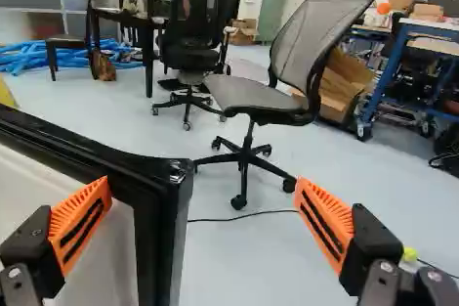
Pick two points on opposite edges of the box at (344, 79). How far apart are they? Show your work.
True size ≈ 61.4 cm
Endpoints: (324, 117), (356, 58)
Size in the image = √((356 − 324)² + (117 − 58)²) = 67 px
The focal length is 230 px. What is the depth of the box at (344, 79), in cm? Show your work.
Depth = focal length × true size ÷ size in the image = 230 × 61.4 ÷ 67 = 210.8 cm
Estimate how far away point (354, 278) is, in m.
0.112
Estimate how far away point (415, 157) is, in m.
1.926
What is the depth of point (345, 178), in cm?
157.9
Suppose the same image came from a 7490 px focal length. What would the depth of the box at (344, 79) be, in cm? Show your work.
Depth = focal length × true size ÷ size in the image = 7490 × 61.4 ÷ 67 = 6864.0 cm
